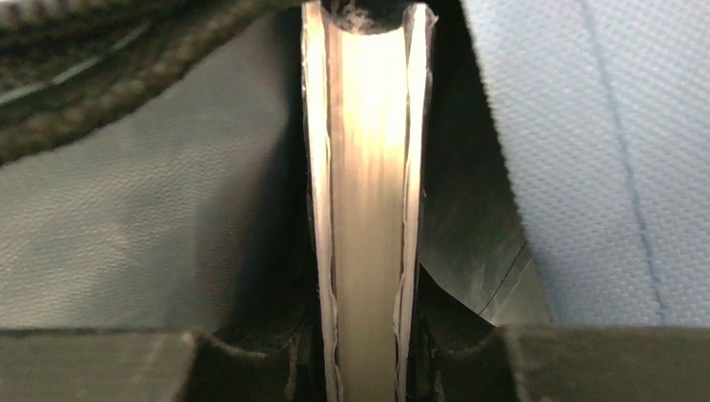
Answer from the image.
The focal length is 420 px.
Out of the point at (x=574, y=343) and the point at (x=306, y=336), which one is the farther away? the point at (x=306, y=336)
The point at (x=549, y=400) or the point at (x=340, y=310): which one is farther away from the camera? the point at (x=340, y=310)
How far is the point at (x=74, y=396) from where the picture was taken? 3.1 cm
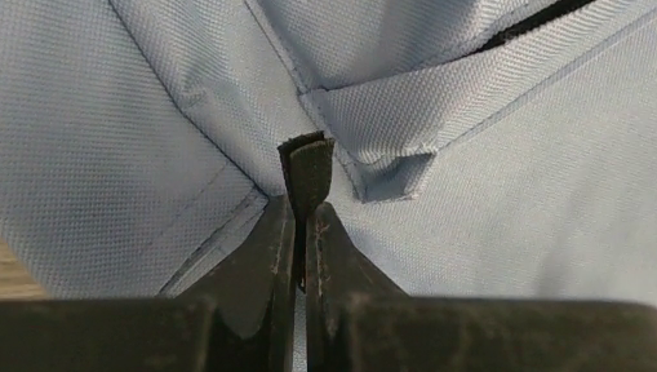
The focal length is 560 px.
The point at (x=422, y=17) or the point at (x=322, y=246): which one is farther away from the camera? the point at (x=422, y=17)
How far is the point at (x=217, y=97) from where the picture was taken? 14.4 cm
